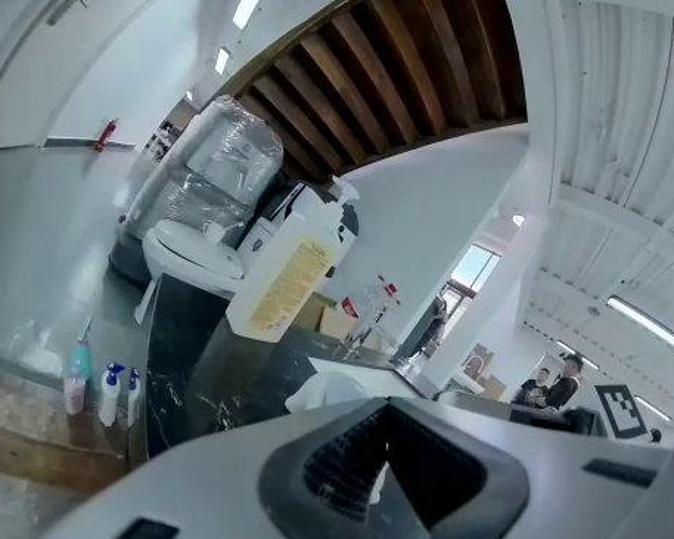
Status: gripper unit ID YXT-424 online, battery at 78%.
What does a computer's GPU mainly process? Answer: Graphics and parallel computations
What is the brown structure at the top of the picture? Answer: It is the underside of a wooden staircase.
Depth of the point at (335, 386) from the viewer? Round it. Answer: 24 cm.
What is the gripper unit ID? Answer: YXT-424
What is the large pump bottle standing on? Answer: The large pump bottle is standing on a dark, marble-look countertop.
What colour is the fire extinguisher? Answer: The fire extinguisher is red.
